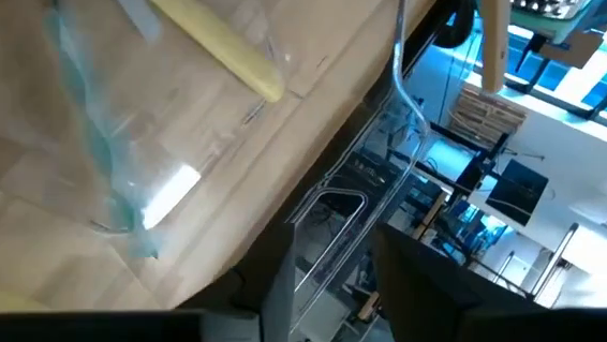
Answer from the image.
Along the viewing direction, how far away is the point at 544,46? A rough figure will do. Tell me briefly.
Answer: 2.46 m from the camera.
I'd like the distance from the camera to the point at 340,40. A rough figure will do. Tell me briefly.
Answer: It's about 0.28 m away.
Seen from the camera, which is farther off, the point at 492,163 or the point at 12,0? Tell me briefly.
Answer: The point at 492,163, it's more distant.
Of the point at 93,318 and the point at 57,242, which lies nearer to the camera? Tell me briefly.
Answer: The point at 93,318 is closer to the camera.
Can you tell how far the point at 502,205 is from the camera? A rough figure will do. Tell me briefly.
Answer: Roughly 2.90 m.
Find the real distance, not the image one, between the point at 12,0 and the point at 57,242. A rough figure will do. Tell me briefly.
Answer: About 0.11 m, straight-line.
